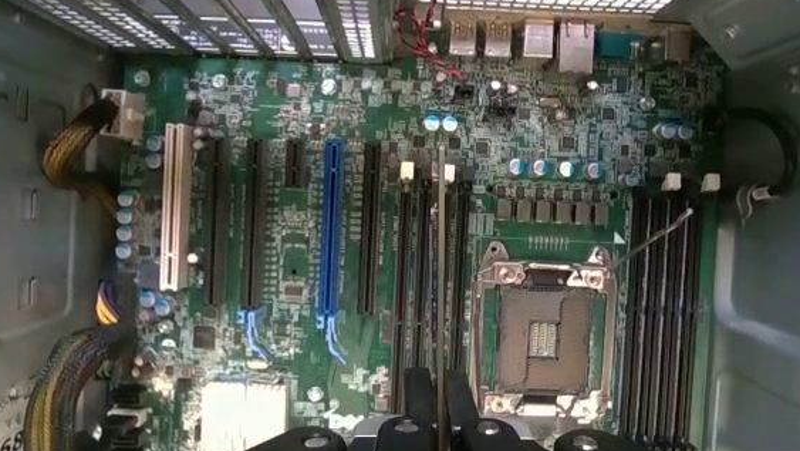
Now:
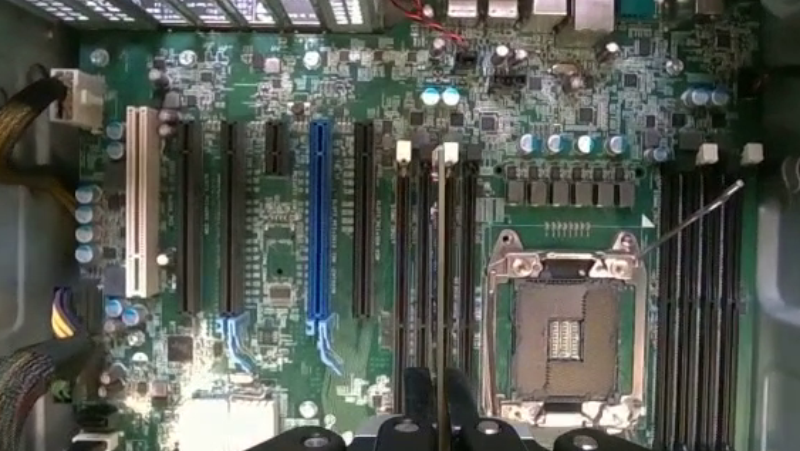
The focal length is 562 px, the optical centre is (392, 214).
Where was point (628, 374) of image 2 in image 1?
[598, 372]
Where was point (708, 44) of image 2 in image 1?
[677, 84]
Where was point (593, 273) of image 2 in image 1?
[570, 282]
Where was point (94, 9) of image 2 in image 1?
[142, 39]
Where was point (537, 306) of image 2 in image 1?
[520, 310]
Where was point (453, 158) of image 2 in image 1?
[451, 178]
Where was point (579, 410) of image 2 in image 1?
[553, 402]
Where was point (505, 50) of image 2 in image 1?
[498, 84]
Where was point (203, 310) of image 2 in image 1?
[226, 304]
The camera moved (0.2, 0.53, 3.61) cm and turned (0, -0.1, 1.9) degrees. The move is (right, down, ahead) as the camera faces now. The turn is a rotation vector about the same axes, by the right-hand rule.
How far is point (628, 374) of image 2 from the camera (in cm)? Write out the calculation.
Match in image 1: (598, 372)
Lens distortion: small
With the camera's turn undone = (598, 372) rotated by (0, 0.1, -1.9) degrees = (604, 365)
Disparity in x = 604 − 628 = -24 px
Pixels from centre = 604 − 392 = 212 px
Depth = (focal length × move right − pixels from centre × move ahead) ÷ disparity = (562 × 0.2 − 212 × 3.61) ÷ (-24) = (112.4 − 765.32) ÷ (-24) = -652.92 ÷ (-24) = 27.2 cm
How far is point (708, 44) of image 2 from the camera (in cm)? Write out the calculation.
Match in image 1: (677, 84)
Lens distortion: small
With the camera's turn undone = (677, 84) rotated by (0, 0.1, -1.9) degrees = (674, 74)
Disparity in x = 674 − 708 = -34 px
Pixels from centre = 674 − 392 = 282 px
Depth = (focal length × move right − pixels from centre × move ahead) ÷ disparity = (562 × 0.2 − 282 × 3.61) ÷ (-34) = (112.4 − 1018.02) ÷ (-34) = -905.62 ÷ (-34) = 26.6 cm
